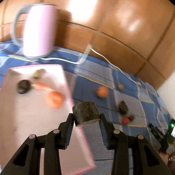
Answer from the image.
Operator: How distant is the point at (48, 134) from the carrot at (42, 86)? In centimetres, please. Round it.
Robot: Around 16 cm.
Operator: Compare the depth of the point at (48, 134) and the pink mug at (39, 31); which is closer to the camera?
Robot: The point at (48, 134), I think.
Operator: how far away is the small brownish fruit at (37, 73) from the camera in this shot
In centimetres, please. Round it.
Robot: Somewhere near 22 cm.
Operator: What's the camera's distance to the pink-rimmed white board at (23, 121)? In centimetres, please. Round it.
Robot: About 13 cm from the camera.
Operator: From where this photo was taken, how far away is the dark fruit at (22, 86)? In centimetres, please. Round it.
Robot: I'd say 16 cm.
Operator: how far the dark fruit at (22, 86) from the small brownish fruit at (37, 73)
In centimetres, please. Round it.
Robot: Looks like 7 cm.
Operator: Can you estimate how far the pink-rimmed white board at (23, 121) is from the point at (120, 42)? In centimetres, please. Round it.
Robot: 55 cm or so.
